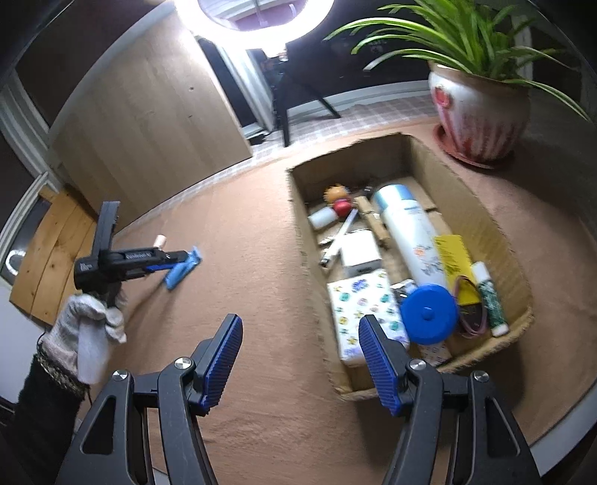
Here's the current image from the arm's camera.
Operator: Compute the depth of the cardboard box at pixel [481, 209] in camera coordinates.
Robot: 6.2 in
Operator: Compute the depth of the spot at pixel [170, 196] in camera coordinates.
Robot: 20.5 in
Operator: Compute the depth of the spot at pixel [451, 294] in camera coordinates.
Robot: 6.3 in
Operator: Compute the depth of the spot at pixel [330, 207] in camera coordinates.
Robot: 11.0 in
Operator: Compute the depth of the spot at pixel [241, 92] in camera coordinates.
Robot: 17.5 in
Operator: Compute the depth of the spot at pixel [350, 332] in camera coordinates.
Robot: 6.9 in
